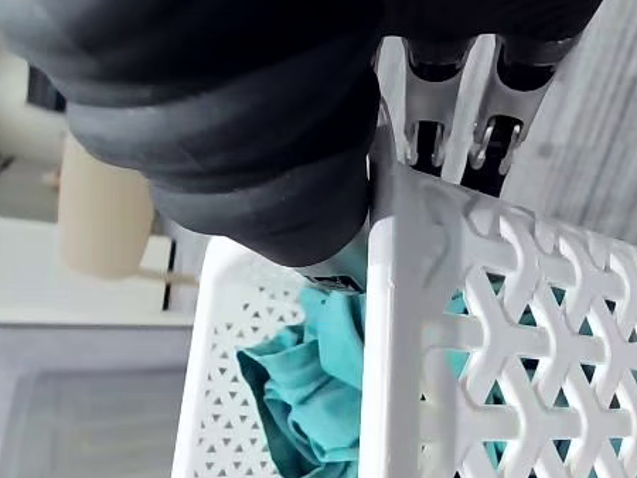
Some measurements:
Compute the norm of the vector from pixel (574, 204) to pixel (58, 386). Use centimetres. about 113.4 centimetres
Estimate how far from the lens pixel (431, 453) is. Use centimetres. about 8.2 centimetres
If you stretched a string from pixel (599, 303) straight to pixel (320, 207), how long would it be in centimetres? about 9.9 centimetres
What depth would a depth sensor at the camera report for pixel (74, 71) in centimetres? about 5.1 centimetres
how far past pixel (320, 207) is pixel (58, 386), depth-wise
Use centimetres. about 92.1 centimetres
